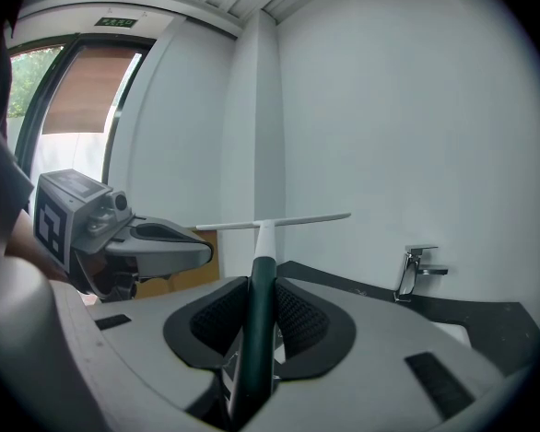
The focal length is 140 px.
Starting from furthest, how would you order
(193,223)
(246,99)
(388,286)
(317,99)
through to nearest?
(193,223)
(246,99)
(317,99)
(388,286)

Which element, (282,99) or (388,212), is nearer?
(388,212)

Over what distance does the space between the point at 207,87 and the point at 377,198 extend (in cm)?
117.6

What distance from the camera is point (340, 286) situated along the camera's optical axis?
0.45 meters

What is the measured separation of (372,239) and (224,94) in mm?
1224

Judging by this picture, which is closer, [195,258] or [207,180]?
[195,258]

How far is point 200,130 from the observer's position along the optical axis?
2.343 ft

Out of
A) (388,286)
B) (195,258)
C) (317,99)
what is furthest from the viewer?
(317,99)

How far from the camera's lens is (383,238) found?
1.340 feet

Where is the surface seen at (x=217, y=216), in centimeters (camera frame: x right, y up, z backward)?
(-32.9, -0.2, -84.9)

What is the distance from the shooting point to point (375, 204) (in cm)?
42.3

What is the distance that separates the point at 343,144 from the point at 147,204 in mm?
976

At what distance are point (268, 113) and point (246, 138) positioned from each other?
179 mm

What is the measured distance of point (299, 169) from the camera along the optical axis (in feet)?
2.08

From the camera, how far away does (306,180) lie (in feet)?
2.02

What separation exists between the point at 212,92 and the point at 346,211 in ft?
3.60

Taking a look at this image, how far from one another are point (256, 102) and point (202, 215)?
68.5cm

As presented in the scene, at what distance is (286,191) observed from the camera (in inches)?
27.80

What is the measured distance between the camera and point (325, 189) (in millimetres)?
555

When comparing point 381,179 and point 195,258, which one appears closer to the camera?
point 195,258

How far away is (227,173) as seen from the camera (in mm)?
758

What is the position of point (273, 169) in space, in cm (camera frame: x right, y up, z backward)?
(1.6, 22.4, -64.0)

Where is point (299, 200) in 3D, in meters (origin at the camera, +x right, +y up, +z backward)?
(0.143, 0.074, -0.651)
